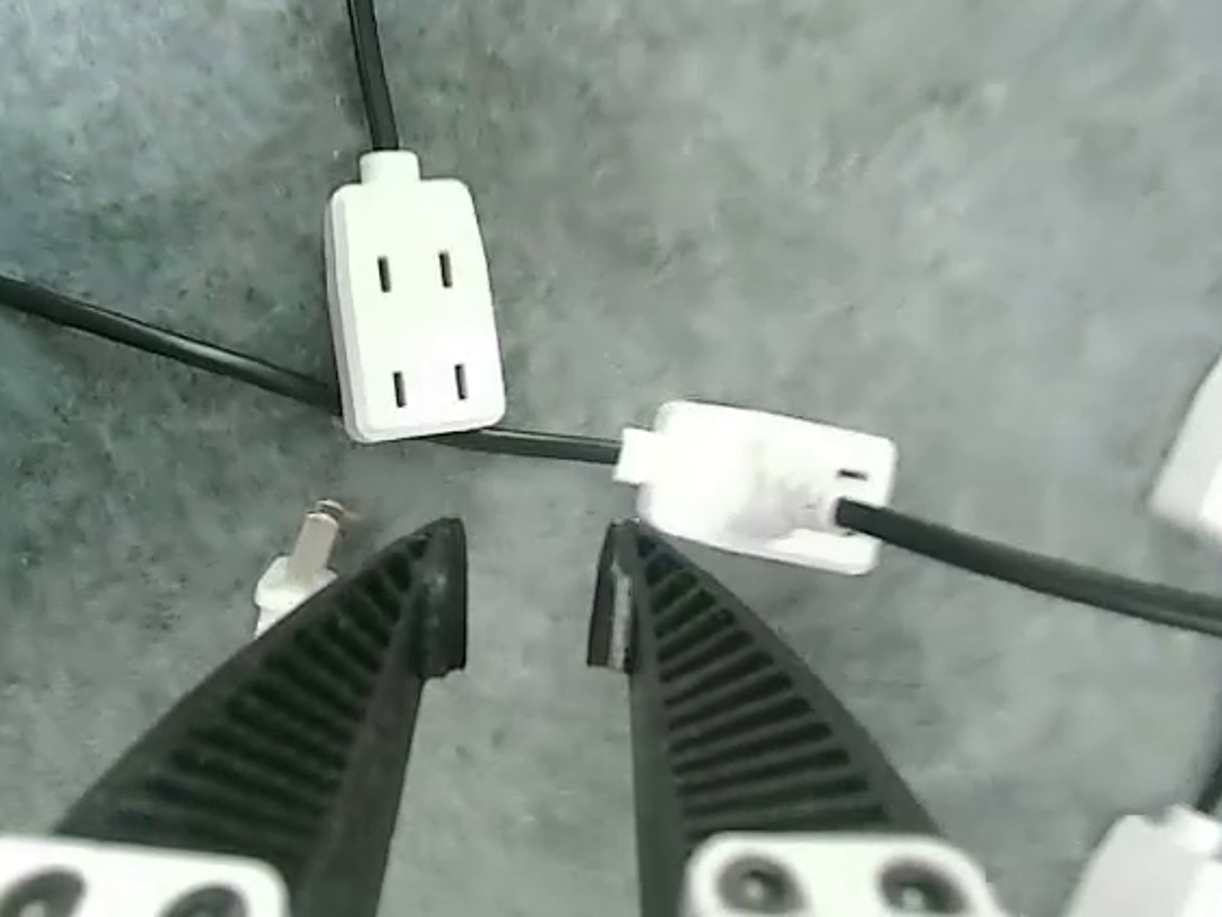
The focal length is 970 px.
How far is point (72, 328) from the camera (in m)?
0.20
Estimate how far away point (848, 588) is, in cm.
22.5
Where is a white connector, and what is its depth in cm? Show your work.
Pixel: (417, 352)
Edge pixels: (391, 152), (427, 434)
Size in pixels = sqrt((427 - 391)^2 + (434 - 152)^2) = 284 px
Physical size ≈ 5.7 cm
Distance from the camera = focal length * physical size / size in pixels = 970 * 5.7 / 284 = 19.5 cm
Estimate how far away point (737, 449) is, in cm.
19.6
